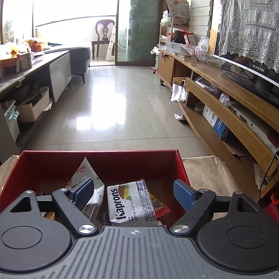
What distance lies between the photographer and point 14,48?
0.622 m

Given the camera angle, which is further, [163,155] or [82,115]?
[82,115]

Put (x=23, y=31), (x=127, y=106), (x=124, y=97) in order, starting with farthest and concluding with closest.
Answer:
(x=23, y=31)
(x=124, y=97)
(x=127, y=106)

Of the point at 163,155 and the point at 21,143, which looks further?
the point at 21,143

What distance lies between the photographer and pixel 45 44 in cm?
133.2

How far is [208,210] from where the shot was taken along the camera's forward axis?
7.1cm

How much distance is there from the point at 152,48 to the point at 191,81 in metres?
1.929

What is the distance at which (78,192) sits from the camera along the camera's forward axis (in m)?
0.096

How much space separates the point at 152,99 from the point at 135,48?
153.6 cm

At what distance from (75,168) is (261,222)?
10.49 inches

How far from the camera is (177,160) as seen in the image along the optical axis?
0.247m

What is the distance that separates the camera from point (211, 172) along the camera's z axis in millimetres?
306

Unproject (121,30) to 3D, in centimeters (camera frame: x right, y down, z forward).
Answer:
(-26.3, -171.5, 209.1)

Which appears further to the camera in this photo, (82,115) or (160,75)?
(160,75)

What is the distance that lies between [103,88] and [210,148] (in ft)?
3.838

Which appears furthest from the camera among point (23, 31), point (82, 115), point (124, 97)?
point (23, 31)

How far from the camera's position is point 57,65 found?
912mm

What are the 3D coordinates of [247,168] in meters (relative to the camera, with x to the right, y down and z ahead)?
(0.443, 0.114, 0.537)

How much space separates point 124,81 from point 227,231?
1758 millimetres

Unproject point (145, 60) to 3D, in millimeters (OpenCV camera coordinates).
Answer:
(105, -1293, 2409)

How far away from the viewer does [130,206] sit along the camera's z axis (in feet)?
0.615

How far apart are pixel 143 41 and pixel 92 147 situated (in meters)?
2.215

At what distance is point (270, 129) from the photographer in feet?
1.300
